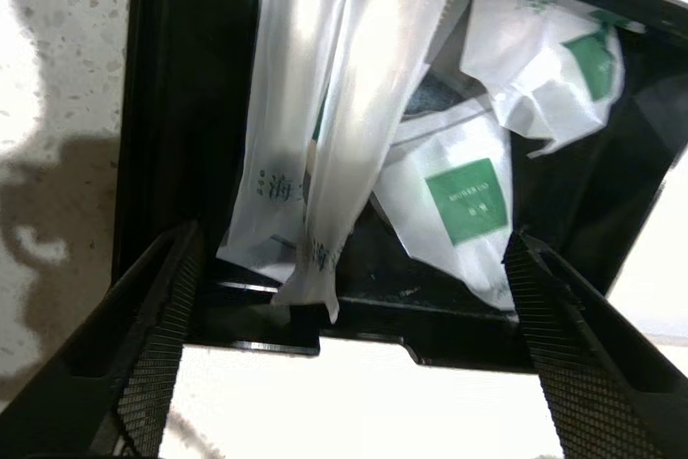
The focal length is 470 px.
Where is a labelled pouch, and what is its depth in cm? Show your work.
Location: (442, 190)
Edge pixels: (380, 205), (511, 204)
Size in the image = √((511 − 380)² + (205 − 204)²) = 131 px
Physical size ≈ 5.3 cm
Depth = focal length × physical size / size in the image = 470 × 5.3 / 131 = 19.0 cm
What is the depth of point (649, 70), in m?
0.19
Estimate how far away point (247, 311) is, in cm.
20.3
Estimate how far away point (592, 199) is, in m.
0.22
